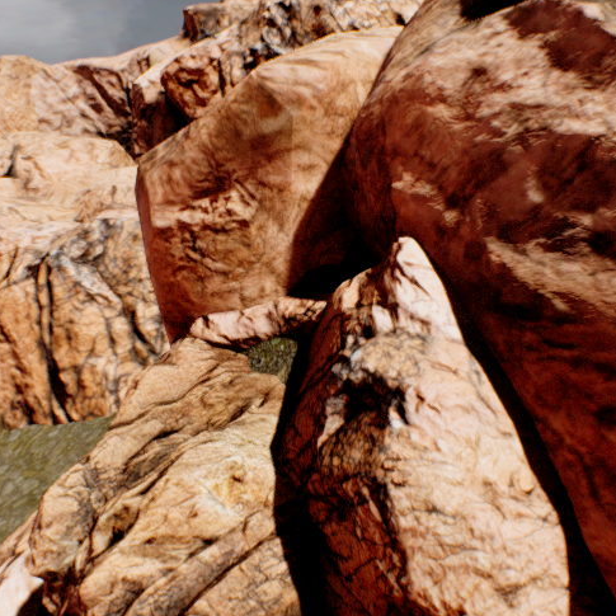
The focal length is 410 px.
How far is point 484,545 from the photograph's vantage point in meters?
2.41

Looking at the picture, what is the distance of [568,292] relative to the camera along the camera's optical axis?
2525 millimetres

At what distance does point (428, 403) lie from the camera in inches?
106

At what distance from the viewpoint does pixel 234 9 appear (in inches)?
2525

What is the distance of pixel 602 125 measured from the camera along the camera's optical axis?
8.23ft

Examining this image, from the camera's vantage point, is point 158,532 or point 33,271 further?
point 33,271

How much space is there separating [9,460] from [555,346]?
22.0m

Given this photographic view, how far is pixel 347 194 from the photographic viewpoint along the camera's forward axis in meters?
4.55

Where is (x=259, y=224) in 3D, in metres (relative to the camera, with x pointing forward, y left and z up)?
(4.71, 0.57, 1.00)

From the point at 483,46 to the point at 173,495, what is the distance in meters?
4.39

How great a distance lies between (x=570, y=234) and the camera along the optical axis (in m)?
2.63

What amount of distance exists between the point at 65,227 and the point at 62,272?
5.07 metres

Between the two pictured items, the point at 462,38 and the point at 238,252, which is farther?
the point at 238,252

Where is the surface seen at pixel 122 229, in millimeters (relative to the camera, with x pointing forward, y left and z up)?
(19977, 9313, 3995)

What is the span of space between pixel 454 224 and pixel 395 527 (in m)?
2.18

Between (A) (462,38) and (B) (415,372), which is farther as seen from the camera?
(A) (462,38)

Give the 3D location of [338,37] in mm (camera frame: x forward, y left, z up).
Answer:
(5100, -397, 3547)

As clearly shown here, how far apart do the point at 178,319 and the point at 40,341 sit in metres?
17.5

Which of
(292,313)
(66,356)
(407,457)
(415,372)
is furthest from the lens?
(66,356)

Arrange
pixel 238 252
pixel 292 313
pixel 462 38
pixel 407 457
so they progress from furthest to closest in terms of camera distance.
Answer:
pixel 238 252 > pixel 292 313 > pixel 462 38 > pixel 407 457

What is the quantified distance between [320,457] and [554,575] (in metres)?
1.53

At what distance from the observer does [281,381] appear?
4.28 m

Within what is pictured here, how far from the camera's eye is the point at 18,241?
21253mm
